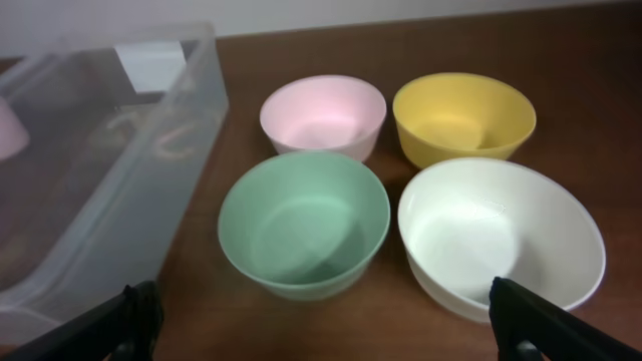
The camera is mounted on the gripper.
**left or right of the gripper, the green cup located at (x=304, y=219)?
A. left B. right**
A

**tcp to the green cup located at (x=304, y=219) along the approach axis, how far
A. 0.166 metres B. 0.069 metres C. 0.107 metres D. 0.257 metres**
A

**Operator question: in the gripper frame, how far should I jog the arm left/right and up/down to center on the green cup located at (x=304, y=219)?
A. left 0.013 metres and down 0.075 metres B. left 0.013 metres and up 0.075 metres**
A

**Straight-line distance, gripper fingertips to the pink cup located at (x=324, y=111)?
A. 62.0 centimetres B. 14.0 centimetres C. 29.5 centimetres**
C

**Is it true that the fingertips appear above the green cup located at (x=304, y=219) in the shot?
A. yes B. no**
B

